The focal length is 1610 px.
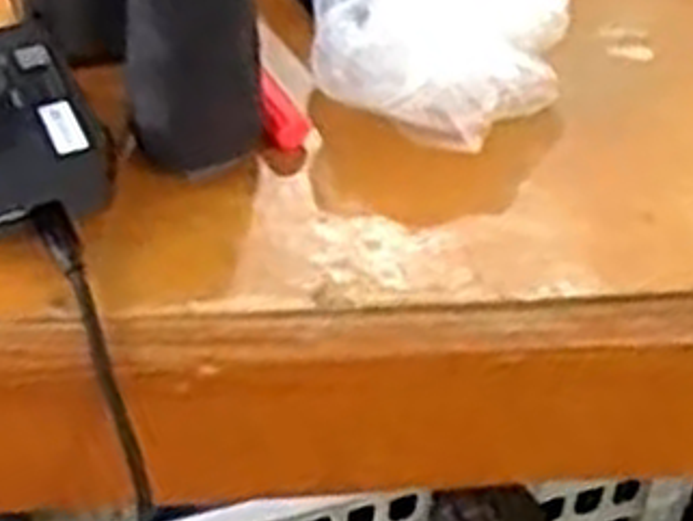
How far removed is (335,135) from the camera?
61.6cm

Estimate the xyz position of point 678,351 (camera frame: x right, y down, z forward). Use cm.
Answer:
(11.6, 3.1, 56.5)

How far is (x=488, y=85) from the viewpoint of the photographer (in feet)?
1.937

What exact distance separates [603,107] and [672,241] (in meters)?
0.075

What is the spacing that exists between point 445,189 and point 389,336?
0.232 ft

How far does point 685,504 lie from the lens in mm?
1032

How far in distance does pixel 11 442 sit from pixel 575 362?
0.201 meters

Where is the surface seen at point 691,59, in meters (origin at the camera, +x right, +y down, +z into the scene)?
(0.141, -0.082, 0.653)

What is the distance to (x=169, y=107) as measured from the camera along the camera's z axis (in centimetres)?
56.8

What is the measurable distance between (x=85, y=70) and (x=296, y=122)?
0.092 meters

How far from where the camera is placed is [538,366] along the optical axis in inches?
22.33

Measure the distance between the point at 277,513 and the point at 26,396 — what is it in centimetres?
32.8

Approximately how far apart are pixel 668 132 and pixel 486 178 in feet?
0.256

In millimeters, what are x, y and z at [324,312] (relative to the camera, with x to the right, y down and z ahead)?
(-7, 17, 550)

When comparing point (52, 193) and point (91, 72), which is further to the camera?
point (91, 72)

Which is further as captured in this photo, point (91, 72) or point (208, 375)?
point (91, 72)

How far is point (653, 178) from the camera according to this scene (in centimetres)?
59.7

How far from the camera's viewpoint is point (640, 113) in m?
0.627

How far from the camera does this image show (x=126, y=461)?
0.602m

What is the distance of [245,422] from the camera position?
1.916 ft
